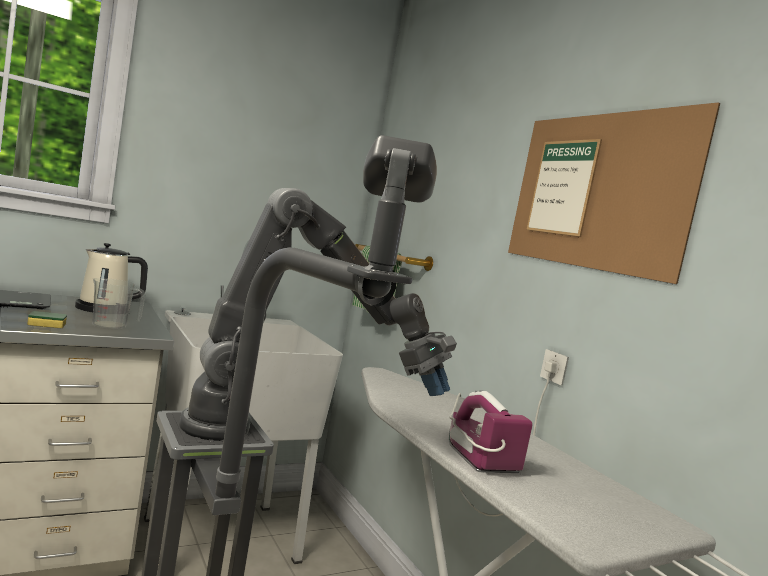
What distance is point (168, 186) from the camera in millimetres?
2318

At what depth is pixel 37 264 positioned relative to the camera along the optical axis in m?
2.144

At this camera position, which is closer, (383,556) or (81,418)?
(81,418)

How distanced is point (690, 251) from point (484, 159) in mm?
868

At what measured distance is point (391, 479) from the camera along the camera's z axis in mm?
2343

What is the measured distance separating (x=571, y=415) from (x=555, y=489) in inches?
16.72

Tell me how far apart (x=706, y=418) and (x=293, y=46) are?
2.100 m

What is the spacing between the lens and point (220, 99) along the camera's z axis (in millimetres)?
2355

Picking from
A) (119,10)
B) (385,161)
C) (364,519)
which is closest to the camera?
(385,161)

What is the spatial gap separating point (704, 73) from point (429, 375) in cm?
98.1

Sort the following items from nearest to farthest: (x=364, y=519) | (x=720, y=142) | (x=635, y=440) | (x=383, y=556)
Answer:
1. (x=720, y=142)
2. (x=635, y=440)
3. (x=383, y=556)
4. (x=364, y=519)

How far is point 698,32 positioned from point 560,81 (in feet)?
1.428

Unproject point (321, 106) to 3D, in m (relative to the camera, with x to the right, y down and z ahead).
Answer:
(-0.281, -0.816, 2.570)

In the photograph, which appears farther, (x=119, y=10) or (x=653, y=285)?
(x=119, y=10)

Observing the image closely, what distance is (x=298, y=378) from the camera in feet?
6.819

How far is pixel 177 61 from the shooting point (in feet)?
7.389

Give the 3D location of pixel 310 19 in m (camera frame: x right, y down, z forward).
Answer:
(-0.318, -1.163, 2.476)

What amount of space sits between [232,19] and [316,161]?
663mm

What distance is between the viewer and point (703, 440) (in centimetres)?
127.9

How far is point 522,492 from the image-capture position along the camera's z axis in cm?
116.5

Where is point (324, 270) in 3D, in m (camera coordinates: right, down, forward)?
(-0.076, -0.022, 0.732)

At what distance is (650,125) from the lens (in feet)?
4.820

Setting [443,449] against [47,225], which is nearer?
[443,449]
